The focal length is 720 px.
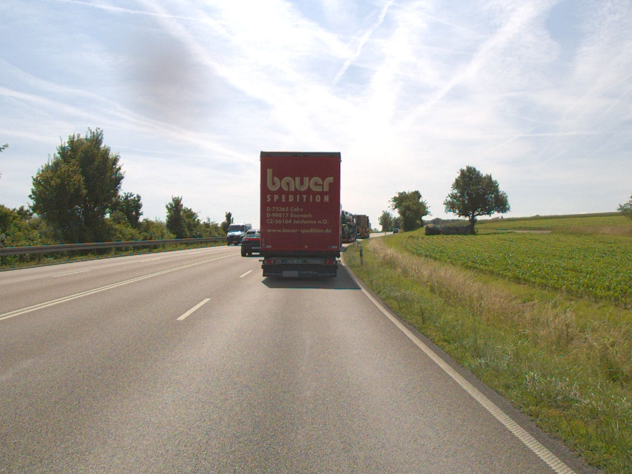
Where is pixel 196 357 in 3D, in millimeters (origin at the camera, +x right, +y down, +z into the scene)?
(-1452, 1395, 8800)

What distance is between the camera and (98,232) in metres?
49.1

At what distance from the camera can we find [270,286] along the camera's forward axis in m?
20.5

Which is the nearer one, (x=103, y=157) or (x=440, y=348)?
(x=440, y=348)

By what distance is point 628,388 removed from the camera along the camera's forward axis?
741 centimetres

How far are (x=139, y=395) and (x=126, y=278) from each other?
56.8 feet

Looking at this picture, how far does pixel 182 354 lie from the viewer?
908 cm

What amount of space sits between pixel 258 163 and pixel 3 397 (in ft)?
53.0

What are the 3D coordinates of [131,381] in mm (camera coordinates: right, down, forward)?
(-1894, 1405, 7384)

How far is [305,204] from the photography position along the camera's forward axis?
2248 cm

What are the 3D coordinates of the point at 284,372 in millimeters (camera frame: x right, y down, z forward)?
(-341, 1409, 7879)

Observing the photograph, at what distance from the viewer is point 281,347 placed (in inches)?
377

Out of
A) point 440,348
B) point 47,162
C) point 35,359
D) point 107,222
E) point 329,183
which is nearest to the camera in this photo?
point 35,359

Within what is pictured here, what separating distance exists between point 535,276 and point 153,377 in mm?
25815

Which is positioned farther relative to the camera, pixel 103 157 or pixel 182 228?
pixel 182 228

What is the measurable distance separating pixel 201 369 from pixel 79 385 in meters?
1.41

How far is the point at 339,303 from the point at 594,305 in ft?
31.2

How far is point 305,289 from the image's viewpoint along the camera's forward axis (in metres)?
19.1

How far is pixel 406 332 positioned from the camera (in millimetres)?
11230

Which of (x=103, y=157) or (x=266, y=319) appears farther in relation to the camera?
(x=103, y=157)

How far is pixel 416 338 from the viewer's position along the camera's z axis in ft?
35.2

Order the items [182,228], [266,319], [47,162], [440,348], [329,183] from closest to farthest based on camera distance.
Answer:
1. [440,348]
2. [266,319]
3. [329,183]
4. [47,162]
5. [182,228]

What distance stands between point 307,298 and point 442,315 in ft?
15.6
